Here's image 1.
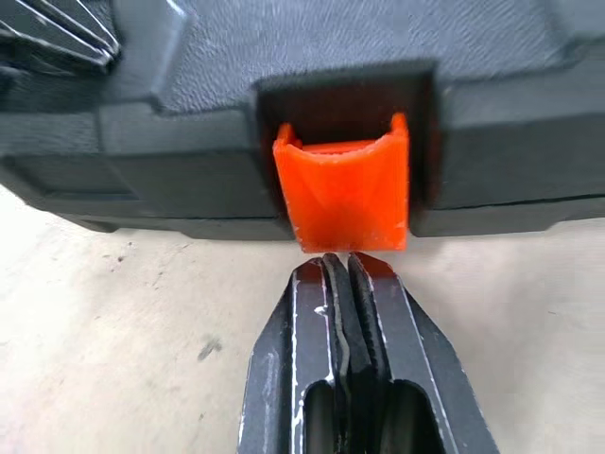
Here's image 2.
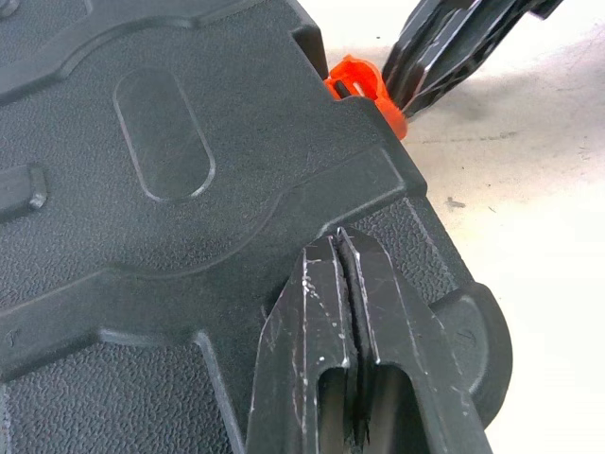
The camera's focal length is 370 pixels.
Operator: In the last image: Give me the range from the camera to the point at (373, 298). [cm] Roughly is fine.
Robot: Around 7 cm
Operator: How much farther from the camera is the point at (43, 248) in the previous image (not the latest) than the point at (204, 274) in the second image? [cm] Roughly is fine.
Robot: 4 cm
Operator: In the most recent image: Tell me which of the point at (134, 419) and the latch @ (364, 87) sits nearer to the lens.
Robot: The point at (134, 419)
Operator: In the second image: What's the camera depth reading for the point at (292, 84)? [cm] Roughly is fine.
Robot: Around 12 cm
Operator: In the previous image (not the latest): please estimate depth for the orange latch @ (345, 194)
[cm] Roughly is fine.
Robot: Around 8 cm
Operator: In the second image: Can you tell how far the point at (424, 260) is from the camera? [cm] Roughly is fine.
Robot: Around 9 cm
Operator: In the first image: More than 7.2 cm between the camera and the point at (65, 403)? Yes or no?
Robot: Yes
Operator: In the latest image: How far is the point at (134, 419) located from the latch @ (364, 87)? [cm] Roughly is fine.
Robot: Around 13 cm
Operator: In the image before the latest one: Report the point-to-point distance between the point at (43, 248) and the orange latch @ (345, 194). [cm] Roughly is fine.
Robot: Around 12 cm
